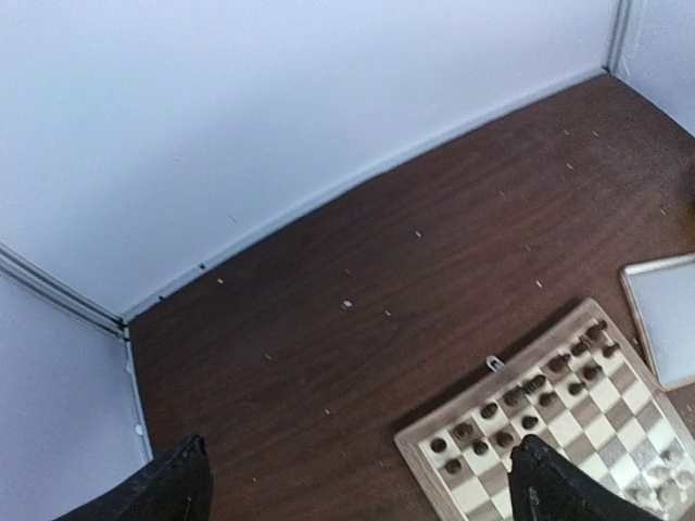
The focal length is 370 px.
The gap from the gripper tips to the board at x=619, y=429 is around 0.37 metres.
